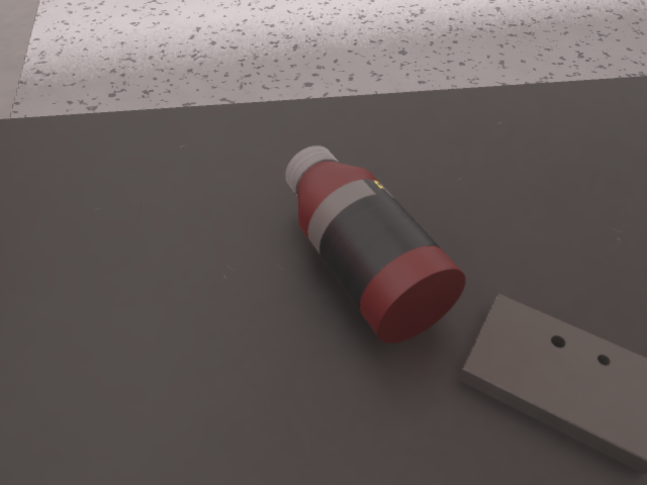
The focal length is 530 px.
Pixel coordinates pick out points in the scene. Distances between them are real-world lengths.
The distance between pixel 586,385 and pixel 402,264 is 9.5 cm.
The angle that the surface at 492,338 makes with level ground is 0°.
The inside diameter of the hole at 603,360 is 0.5 cm.
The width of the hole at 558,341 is 0.6 cm.
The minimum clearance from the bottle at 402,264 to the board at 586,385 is 1.6 cm.
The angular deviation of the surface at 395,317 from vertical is 0°.
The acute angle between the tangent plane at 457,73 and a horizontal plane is 0°.
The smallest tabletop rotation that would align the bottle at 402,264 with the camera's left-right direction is 61°.
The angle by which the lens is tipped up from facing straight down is 42°.
